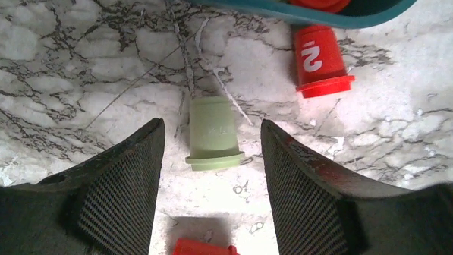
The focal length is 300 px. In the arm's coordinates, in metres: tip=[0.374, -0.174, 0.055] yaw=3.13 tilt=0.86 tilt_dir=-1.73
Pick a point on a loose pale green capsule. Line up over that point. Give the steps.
Loose pale green capsule: pixel (214, 141)
Spot straight below the gripper: (198, 120)
Gap right in the image ≈ 0.008 m
Gap up in the image ≈ -0.011 m
Image right, in the arm's axes = (cos(yaw), sin(yaw)) = (cos(3.13), sin(3.13)) = (-1.000, 0.012)
Image up, in the arm's axes = (-sin(yaw), cos(yaw)) = (-0.012, -1.000)
Move = gap right × image right + gap up × image up = 0.008 × (-1.000, 0.012) + (-0.011) × (-0.012, -1.000) = (-0.008, 0.011) m
Goal = tip + move = (0.374, -0.174) + (-0.008, 0.011) = (0.366, -0.163) m
Length of the move = √((-0.008)² + 0.011²) = 0.014 m
Lined up before moving (within 0.02 m)? 0.014 < 0.02, so yes
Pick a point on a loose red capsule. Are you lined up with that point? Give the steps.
Loose red capsule: pixel (320, 61)
Spot straight below the gripper: (198, 120)
Gap right in the image ≈ 0.075 m
Gap up in the image ≈ 0.034 m
Image right, in the arm's axes = (cos(yaw), sin(yaw)) = (cos(3.13), sin(3.13)) = (-1.000, 0.012)
Image up, in the arm's axes = (-sin(yaw), cos(yaw)) = (-0.012, -1.000)
Move = gap right × image right + gap up × image up = 0.075 × (-1.000, 0.012) + 0.034 × (-0.012, -1.000) = (-0.075, -0.033) m
Goal = tip + move = (0.374, -0.174) + (-0.075, -0.033) = (0.299, -0.207) m
Length of the move = √((-0.075)² + (-0.033)²) = 0.082 m
Lined up (within 0.02 m)? 0.082 ≥ 0.02, so no
